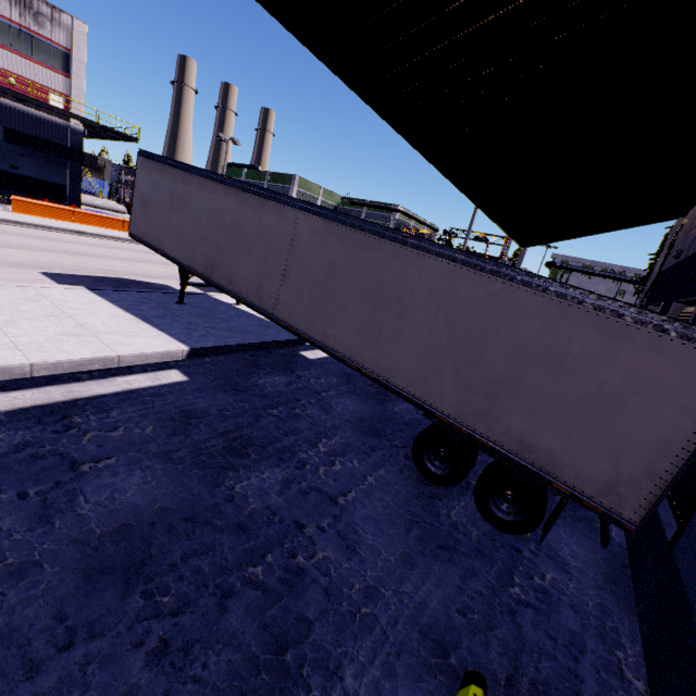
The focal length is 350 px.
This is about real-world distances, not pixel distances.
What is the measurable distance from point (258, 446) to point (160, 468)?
5.10 feet

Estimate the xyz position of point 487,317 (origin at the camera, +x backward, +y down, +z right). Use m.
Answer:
(-5.64, -0.50, 2.26)

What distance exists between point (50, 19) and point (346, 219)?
122ft

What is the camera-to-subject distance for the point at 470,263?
5711 millimetres

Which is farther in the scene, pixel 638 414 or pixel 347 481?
pixel 347 481

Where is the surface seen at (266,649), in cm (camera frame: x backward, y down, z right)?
(-328, 285, -76)

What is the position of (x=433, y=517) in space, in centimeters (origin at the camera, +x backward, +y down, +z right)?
(-568, 276, 139)

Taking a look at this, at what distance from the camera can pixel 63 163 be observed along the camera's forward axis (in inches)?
1177

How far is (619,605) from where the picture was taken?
5094mm

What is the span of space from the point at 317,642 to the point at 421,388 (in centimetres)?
401

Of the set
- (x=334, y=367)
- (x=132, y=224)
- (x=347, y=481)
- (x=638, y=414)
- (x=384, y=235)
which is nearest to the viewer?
(x=638, y=414)

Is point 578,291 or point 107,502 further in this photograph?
point 578,291

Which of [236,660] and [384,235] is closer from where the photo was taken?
[236,660]

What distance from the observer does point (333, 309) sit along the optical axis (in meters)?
7.39

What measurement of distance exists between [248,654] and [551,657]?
3.48 meters

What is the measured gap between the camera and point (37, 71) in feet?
88.2

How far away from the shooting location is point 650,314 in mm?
4527

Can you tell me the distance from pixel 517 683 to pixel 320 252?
715 cm

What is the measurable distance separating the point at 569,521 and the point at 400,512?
3.68m

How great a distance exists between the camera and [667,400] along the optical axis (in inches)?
176

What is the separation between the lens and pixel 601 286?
55.4 m

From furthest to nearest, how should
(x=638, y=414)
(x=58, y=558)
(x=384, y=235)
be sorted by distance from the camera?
(x=384, y=235) > (x=638, y=414) > (x=58, y=558)

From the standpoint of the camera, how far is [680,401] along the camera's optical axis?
4410 millimetres
